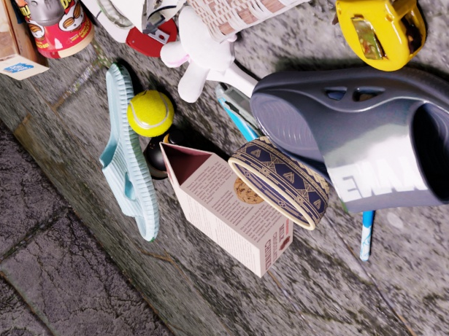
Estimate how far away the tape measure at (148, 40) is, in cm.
75.6
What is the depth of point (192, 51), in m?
0.649
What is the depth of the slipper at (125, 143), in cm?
100.5
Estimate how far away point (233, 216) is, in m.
0.883
